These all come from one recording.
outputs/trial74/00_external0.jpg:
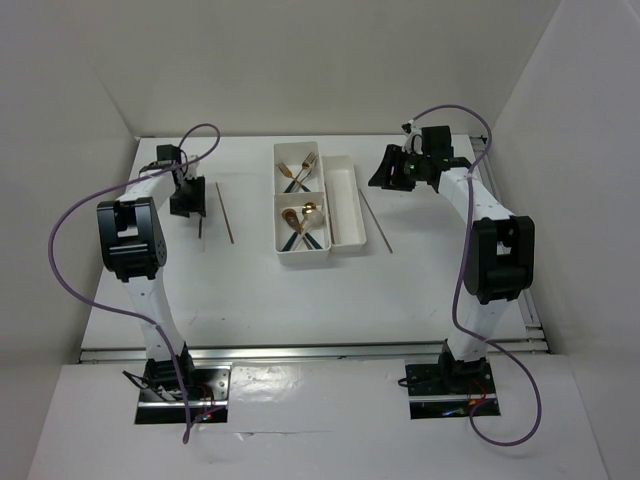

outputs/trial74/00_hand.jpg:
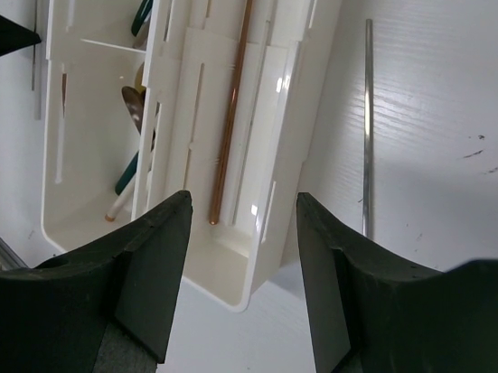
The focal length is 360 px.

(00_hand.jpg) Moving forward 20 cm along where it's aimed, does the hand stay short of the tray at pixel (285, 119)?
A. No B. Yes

A

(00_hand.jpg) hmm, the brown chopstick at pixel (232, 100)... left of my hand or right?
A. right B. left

B

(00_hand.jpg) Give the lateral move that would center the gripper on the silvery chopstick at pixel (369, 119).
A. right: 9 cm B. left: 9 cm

A

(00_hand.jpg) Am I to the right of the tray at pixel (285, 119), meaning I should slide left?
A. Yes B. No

B

